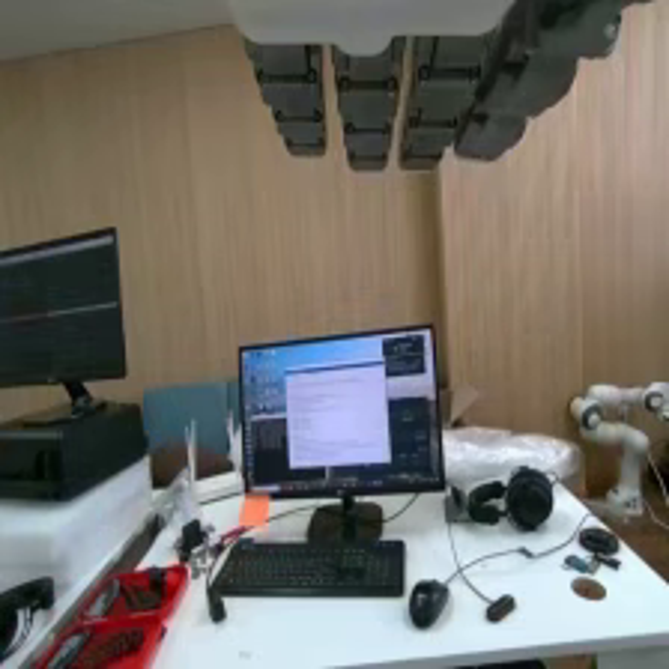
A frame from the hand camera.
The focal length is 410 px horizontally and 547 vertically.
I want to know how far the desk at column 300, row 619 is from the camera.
823mm
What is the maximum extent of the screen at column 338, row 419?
531mm
